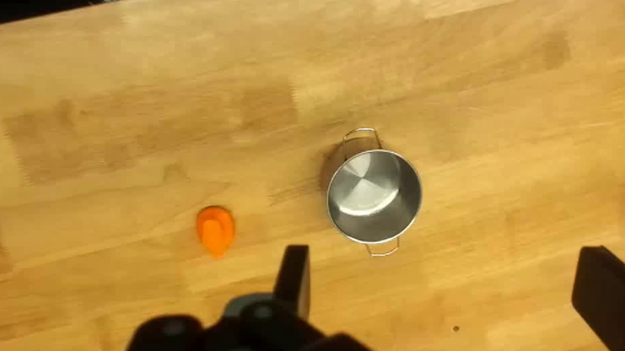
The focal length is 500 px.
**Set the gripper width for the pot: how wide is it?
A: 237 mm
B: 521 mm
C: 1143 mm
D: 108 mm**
D

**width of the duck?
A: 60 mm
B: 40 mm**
B

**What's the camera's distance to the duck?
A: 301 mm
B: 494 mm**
B

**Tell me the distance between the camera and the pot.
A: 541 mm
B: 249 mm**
A

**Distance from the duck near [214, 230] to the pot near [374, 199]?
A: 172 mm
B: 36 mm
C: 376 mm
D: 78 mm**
A

